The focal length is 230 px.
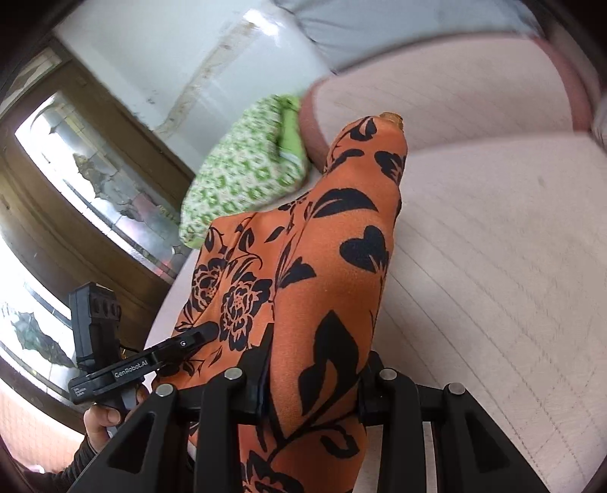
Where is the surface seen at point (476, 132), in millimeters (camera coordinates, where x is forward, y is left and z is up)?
(310, -327, 257)

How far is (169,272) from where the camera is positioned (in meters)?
1.072

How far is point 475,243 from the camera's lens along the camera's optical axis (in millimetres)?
236

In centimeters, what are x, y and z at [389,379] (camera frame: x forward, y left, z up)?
(7.3, -2.9, -4.0)

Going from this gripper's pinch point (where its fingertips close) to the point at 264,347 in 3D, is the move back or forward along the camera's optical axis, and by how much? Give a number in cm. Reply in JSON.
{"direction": "back", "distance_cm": 3.6}

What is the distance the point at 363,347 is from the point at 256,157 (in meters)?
0.552

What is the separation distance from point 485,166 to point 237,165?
55.5 cm

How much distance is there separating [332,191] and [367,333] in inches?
2.34

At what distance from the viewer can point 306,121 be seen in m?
0.533

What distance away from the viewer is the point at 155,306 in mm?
1013

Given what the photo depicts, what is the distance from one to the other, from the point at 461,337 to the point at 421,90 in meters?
0.446

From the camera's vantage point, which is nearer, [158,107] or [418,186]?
[418,186]

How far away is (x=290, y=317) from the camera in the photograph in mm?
75

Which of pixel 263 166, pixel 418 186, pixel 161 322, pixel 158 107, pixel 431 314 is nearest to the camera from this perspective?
pixel 431 314

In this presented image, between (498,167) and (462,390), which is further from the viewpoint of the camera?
(498,167)

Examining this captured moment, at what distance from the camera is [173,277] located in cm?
109.0

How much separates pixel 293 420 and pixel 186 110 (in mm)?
1314

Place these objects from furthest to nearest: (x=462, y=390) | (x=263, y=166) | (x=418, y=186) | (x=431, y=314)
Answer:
(x=263, y=166)
(x=418, y=186)
(x=431, y=314)
(x=462, y=390)

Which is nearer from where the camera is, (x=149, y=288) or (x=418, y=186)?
(x=418, y=186)

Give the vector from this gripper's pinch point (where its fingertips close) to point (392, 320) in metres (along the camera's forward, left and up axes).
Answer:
(0.123, -0.096, -0.027)

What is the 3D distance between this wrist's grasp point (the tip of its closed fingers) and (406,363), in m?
0.145

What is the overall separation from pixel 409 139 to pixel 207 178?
0.551 meters

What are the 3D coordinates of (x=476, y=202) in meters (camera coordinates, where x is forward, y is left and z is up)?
(0.264, -0.243, 0.091)

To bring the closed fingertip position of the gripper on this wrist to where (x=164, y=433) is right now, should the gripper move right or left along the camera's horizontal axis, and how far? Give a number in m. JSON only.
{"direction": "left", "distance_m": 0.042}

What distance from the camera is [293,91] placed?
66.8 centimetres

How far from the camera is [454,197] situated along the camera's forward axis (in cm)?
29.5

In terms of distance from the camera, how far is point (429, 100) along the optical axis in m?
0.329
